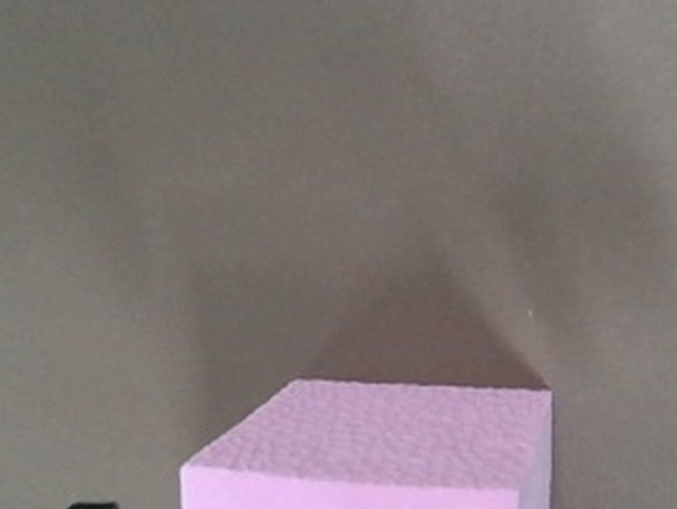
[request] Which is at a greater distance from the camera, the point at 482,472 or the point at 159,236?
[reply] The point at 159,236.
[request] How far does the point at 327,309 sit from the point at 628,329 (inches)?
[reply] 2.7 in.
[request] In this picture, how far from the camera is the point at 101,495 (inches)?
[reply] 9.9 in.
[request] How far from the camera would you say the point at 409,161 is (inches)?
[reply] 8.6 in.
[request] How far do you reckon the point at 159,236 is from the point at 467,329 (inches)?
[reply] 3.0 in.
[request] How far away does the point at 327,309 sit from the point where this was shot (inches)?
[reply] 9.0 in.
[request] Depth reading at the point at 628,329 (inches)?
[reply] 8.2 in.
[request] Work out how far the point at 409,161 is from the point at 482,472. (Unit: inches)
[reply] 3.0 in.
